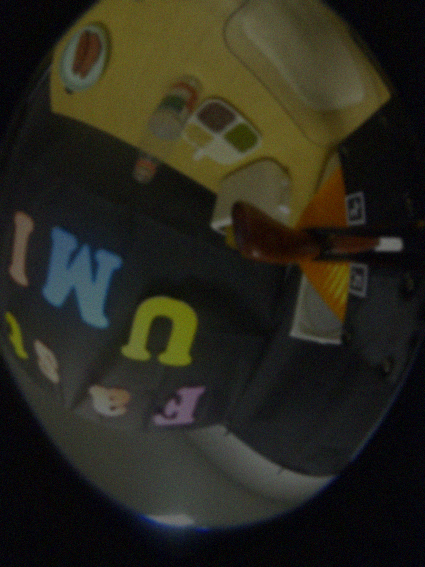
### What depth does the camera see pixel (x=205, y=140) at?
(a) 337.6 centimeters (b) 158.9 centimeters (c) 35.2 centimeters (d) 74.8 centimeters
(c)

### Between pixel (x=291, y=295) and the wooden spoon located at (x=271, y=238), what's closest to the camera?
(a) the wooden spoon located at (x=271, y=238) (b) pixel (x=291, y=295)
(a)

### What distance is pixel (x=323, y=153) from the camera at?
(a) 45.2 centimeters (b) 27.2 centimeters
(b)

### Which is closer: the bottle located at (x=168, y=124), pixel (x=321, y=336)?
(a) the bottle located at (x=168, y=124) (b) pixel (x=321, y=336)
(a)

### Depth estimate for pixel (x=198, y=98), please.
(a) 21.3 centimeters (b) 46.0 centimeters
(a)

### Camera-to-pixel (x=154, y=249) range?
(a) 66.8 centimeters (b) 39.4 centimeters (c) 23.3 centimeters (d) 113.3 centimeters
(a)

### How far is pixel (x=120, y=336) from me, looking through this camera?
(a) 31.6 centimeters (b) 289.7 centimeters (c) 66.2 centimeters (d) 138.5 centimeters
(c)

